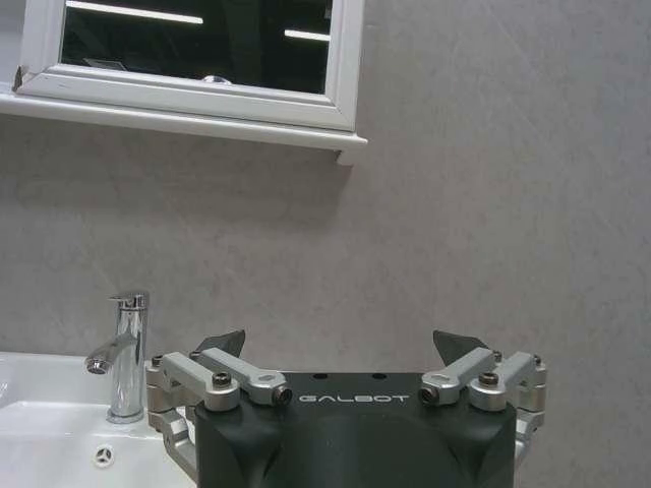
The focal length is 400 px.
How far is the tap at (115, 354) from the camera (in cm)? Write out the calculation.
Physical span ≈ 18.3 cm
Edges: (112, 422), (118, 295)
Span in the image = √((118 − 112)² + (422 − 295)²) = 127 px
Depth = focal length × physical span / span in the image = 400 × 18.3 / 127 = 57.6 cm
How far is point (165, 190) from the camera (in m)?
0.653
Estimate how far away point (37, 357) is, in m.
0.611
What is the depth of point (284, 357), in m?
0.659
